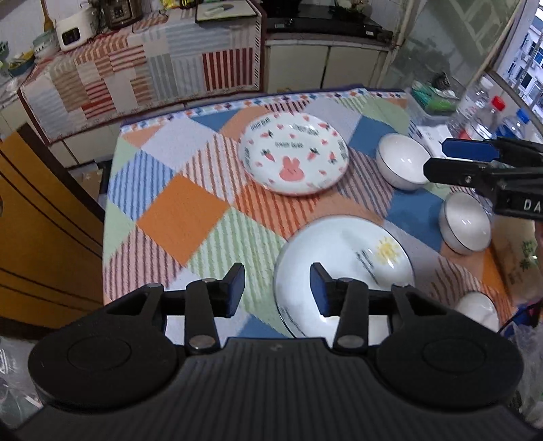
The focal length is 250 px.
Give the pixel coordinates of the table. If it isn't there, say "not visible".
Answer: (183, 221)
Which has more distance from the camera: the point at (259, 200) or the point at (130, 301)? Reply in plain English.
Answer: The point at (259, 200) lies farther out.
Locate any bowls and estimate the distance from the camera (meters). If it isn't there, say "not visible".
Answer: (401, 161), 0.445 m
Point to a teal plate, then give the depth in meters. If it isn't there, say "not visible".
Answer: not visible
